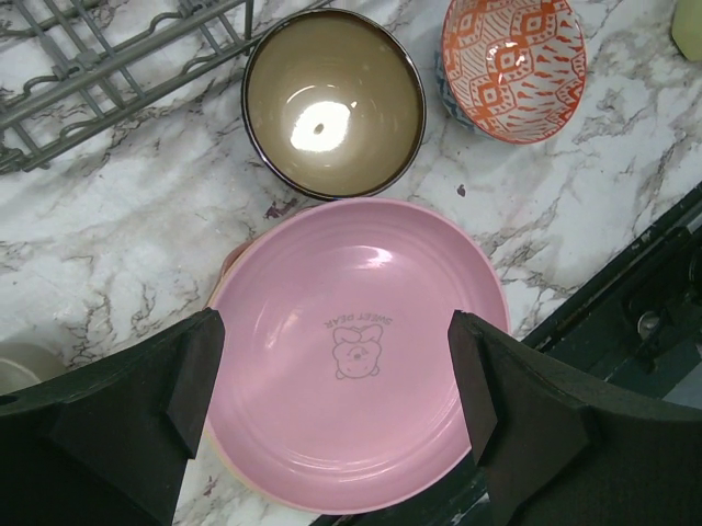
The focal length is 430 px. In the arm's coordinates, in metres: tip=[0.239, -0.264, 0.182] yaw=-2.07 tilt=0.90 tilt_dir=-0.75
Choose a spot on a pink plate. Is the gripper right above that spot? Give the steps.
Pink plate: pixel (335, 416)
Spot straight below the gripper: (286, 296)
Error right in the picture: about 0.032 m
Error up in the picture: about -0.080 m
Picture right, in the arm's axes = (cos(yaw), sin(yaw)) = (cos(-2.07), sin(-2.07)) = (-0.479, -0.878)
Picture up, in the arm's axes = (-sin(yaw), cos(yaw)) = (0.878, -0.479)
Move = error right * picture right + error up * picture up = 0.032 * (-0.479, -0.878) + (-0.080) * (0.878, -0.479) = (-0.086, 0.010) m
Goal = tip + move = (0.239, -0.264) + (-0.086, 0.010) = (0.153, -0.254) m
Distance to move = sqrt((-0.086)^2 + 0.010^2) = 0.087 m
Lined up (within 0.02 m)? 0.087 >= 0.02, so no
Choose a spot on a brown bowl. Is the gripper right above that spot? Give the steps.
Brown bowl: pixel (335, 106)
Spot straight below the gripper: (286, 296)
Error right in the picture: about 0.040 m
Error up in the picture: about 0.130 m
Picture right, in the arm's axes = (cos(yaw), sin(yaw)) = (cos(-2.07), sin(-2.07)) = (-0.479, -0.878)
Picture up, in the arm's axes = (-sin(yaw), cos(yaw)) = (0.878, -0.479)
Move = error right * picture right + error up * picture up = 0.040 * (-0.479, -0.878) + 0.130 * (0.878, -0.479) = (0.095, -0.097) m
Goal = tip + move = (0.239, -0.264) + (0.095, -0.097) = (0.334, -0.361) m
Distance to move = sqrt(0.095^2 + (-0.097)^2) = 0.136 m
Lined up (within 0.02 m)? 0.136 >= 0.02, so no
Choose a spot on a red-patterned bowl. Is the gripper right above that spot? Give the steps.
Red-patterned bowl: pixel (516, 63)
Spot straight below the gripper: (286, 296)
Error right in the picture: about 0.185 m
Error up in the picture: about 0.178 m
Picture right, in the arm's axes = (cos(yaw), sin(yaw)) = (cos(-2.07), sin(-2.07)) = (-0.479, -0.878)
Picture up, in the arm's axes = (-sin(yaw), cos(yaw)) = (0.878, -0.479)
Move = error right * picture right + error up * picture up = 0.185 * (-0.479, -0.878) + 0.178 * (0.878, -0.479) = (0.068, -0.248) m
Goal = tip + move = (0.239, -0.264) + (0.068, -0.248) = (0.307, -0.512) m
Distance to move = sqrt(0.068^2 + (-0.248)^2) = 0.257 m
Lined up (within 0.02 m)? 0.257 >= 0.02, so no
